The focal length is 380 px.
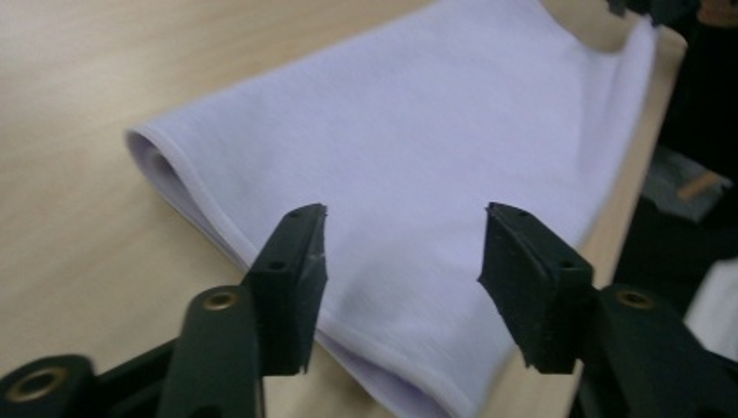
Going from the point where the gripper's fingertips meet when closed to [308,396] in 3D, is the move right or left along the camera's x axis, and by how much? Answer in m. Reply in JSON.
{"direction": "left", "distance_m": 0.034}

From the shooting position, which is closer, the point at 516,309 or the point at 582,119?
the point at 516,309

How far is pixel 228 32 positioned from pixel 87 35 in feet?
0.304

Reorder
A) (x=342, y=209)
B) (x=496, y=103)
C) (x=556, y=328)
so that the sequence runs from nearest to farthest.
1. (x=556, y=328)
2. (x=342, y=209)
3. (x=496, y=103)

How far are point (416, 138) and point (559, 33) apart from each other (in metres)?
0.264

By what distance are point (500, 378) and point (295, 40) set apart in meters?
0.279

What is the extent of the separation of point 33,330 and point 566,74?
0.415m

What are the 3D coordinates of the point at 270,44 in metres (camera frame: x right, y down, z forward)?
(-0.078, -0.130, 0.296)

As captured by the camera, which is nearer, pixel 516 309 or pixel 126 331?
pixel 516 309

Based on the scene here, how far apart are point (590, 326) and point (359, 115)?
0.661 feet

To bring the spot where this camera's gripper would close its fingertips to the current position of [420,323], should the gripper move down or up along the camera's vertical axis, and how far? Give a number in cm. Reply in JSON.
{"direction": "down", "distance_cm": 4.3}

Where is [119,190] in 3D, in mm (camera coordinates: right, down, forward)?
(-128, -10, 191)

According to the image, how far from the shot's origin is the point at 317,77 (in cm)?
24.8

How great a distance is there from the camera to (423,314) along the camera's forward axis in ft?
0.561

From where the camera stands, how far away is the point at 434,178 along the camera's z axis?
0.234m

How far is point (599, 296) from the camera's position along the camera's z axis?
0.067m

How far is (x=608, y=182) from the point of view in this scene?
0.873 feet

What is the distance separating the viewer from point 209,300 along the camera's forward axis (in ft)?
0.224

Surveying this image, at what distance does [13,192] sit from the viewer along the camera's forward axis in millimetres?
178

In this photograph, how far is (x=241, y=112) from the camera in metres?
0.206

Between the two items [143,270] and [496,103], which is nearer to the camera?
[143,270]

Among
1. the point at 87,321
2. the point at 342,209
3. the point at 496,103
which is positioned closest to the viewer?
the point at 87,321

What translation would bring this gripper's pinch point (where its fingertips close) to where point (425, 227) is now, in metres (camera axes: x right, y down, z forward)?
(0.021, 0.002, 0.095)

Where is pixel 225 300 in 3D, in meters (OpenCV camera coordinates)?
(-0.027, 0.017, 0.070)

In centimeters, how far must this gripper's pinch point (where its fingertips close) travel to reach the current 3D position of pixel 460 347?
7.9

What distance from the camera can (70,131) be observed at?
8.11 inches

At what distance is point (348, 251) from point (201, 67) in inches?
6.98
